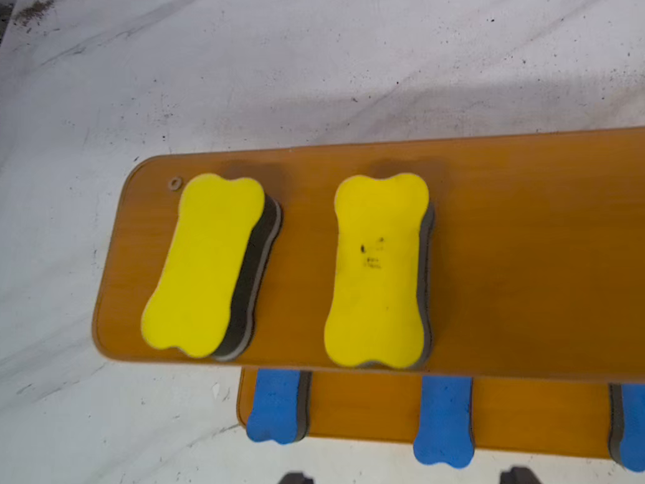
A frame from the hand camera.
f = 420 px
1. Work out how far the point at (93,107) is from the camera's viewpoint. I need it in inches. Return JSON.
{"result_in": 19.9}
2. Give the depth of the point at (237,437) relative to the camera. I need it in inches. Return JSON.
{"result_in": 13.2}
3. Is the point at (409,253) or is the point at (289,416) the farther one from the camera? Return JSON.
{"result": "point at (289,416)"}
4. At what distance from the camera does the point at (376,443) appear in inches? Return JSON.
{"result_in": 11.6}
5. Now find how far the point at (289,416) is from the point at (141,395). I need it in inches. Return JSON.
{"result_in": 5.9}
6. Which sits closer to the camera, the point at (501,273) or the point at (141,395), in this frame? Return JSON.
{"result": "point at (501,273)"}
